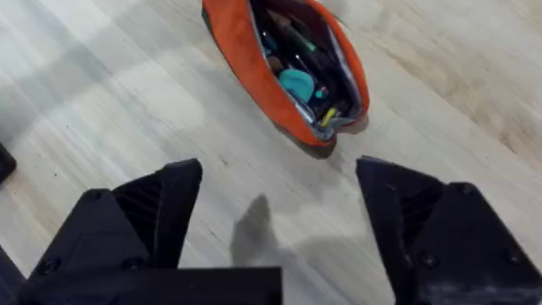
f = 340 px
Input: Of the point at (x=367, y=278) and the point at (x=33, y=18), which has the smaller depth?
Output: It's the point at (x=367, y=278).
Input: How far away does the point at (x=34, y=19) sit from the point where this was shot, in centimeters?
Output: It's 43.8 centimeters away.
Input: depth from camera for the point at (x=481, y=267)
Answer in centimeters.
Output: Maybe 9.8 centimeters.
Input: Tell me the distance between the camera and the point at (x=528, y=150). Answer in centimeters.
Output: I'd estimate 34.5 centimeters.
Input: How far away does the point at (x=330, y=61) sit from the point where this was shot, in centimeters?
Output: Maybe 35.7 centimeters.
